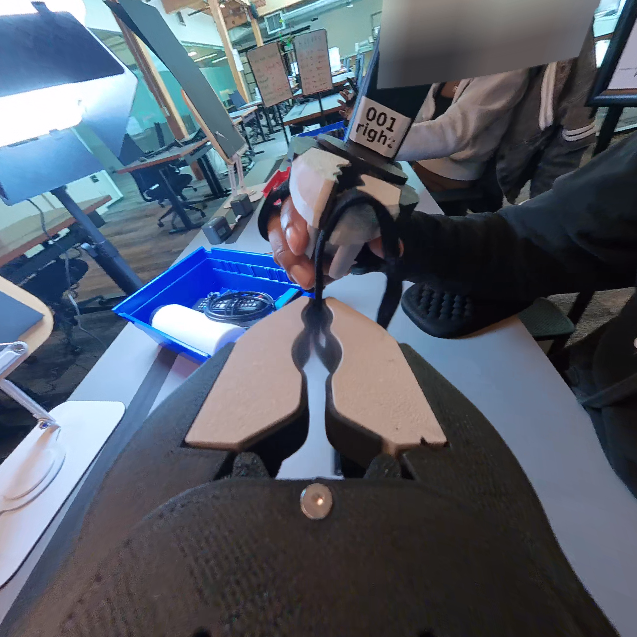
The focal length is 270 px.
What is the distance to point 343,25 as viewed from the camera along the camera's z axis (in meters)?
4.79

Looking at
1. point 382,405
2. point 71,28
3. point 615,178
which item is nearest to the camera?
point 382,405

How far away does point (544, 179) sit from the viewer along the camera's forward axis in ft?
2.88

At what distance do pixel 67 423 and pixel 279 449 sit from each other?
0.56 metres

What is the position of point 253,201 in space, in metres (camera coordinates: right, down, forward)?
(-0.258, -0.466, 1.065)

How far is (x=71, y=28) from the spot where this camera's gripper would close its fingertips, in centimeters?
47.0

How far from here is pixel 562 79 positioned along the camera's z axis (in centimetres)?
70.6

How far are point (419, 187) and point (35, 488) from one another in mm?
1006

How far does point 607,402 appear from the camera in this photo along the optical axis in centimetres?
24.6

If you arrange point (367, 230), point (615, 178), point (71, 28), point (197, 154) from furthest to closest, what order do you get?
point (197, 154) > point (71, 28) > point (615, 178) > point (367, 230)

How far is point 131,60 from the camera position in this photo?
169.91 inches

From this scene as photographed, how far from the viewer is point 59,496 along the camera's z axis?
13.63 inches

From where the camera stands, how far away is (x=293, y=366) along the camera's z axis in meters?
0.09

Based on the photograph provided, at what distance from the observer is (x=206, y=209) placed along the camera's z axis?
3.68 m

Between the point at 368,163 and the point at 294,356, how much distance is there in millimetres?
154

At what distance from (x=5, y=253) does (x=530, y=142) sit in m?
2.18

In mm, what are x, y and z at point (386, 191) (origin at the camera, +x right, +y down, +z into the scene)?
(40, -74, 155)

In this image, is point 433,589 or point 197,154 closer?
point 433,589

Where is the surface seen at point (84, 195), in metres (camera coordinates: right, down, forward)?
(-4.075, -2.146, 4.653)

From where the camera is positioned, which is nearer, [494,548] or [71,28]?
[494,548]

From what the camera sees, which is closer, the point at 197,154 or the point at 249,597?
the point at 249,597

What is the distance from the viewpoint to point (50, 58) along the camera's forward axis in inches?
11.75

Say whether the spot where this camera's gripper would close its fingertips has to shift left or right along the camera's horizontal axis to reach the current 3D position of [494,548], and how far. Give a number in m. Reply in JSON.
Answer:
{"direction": "right", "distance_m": 0.029}

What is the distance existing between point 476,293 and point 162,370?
52.1cm

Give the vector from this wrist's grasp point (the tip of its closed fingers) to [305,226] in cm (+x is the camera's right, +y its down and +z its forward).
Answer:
(-0.7, -4.2, 0.4)

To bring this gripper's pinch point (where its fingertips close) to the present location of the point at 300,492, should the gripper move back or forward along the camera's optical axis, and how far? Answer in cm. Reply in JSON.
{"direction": "back", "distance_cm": 9.3}

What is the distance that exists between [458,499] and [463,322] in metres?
0.37
